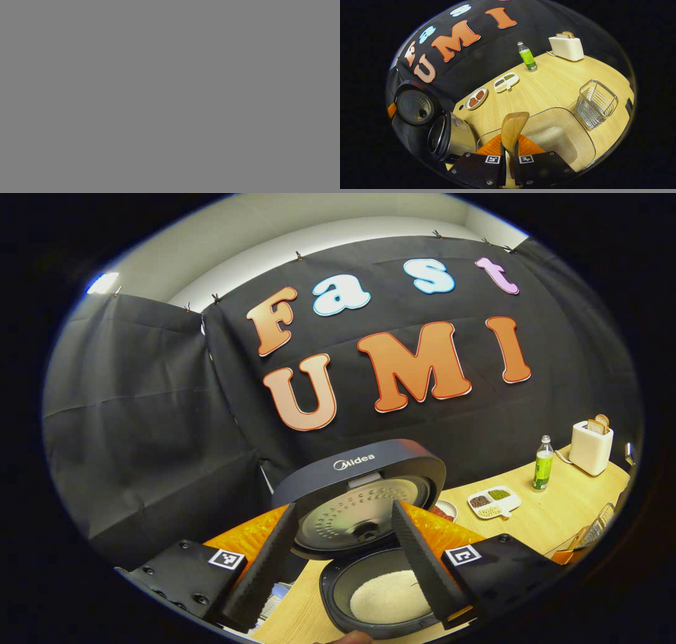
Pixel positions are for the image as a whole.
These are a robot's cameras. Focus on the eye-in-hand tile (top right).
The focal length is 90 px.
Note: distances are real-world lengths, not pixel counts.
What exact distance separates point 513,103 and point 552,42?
0.52 metres

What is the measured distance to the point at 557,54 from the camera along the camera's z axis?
440 mm

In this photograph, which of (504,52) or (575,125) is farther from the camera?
(504,52)

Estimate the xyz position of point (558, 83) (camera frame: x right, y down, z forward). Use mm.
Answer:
(218, -63, 319)

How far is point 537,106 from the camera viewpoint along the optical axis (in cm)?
29.8

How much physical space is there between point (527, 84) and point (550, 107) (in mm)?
203

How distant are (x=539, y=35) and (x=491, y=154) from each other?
0.86m

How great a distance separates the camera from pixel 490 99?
0.49m

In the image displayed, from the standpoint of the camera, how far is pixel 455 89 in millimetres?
724

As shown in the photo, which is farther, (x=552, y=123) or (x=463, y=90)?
(x=463, y=90)

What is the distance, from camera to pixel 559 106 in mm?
247

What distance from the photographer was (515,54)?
62.5 cm

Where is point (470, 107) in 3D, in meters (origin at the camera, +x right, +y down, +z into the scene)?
(-0.242, 0.081, 0.501)

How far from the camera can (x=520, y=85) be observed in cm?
44.7

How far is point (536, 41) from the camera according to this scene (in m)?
0.55

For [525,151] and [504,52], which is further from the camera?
[504,52]

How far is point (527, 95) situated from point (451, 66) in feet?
2.15
